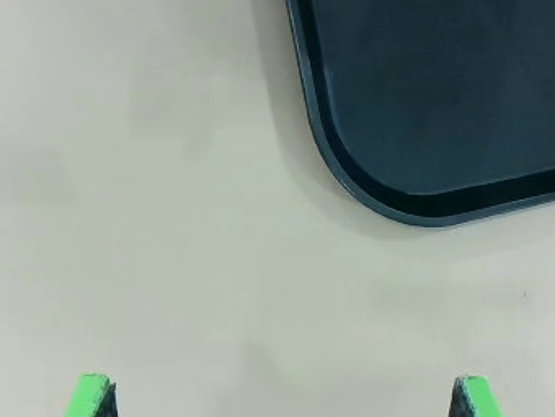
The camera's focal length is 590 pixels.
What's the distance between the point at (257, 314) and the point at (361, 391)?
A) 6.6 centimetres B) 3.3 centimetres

A

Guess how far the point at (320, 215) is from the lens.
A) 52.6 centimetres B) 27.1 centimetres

B

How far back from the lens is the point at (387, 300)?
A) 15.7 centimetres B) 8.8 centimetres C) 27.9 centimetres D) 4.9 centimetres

C

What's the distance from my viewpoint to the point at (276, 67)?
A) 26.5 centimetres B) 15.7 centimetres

A

